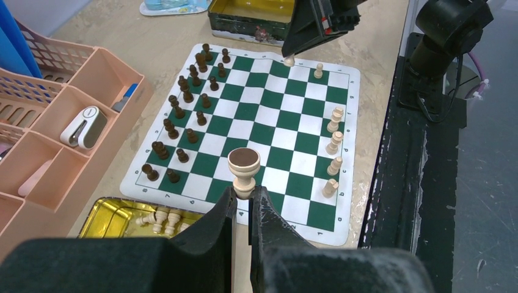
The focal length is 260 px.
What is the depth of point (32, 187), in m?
0.325
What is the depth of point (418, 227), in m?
0.350
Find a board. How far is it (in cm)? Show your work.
Location: (269, 112)
Edges: (158, 113), (353, 159)
Span in pixels = √((353 - 158)² + (159 - 113)²) = 200 px
True span ≈ 33.4 cm
Distance = focal length · true span / span in pixels = 260 · 33.4 / 200 = 43.4 cm
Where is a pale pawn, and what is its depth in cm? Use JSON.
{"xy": [333, 168], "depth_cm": 38.3}
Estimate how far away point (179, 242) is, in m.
0.074
